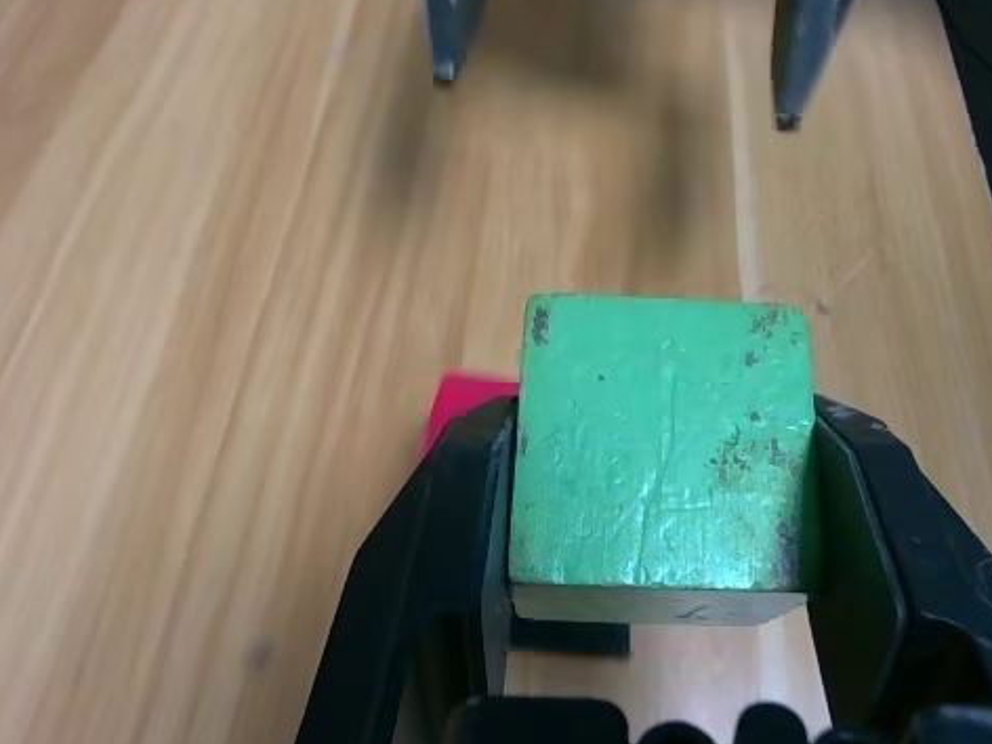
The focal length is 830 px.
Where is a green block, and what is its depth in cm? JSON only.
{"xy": [665, 476], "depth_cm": 10.1}
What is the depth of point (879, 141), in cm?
29.0
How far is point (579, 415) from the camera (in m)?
0.10
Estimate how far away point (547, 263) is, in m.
0.25
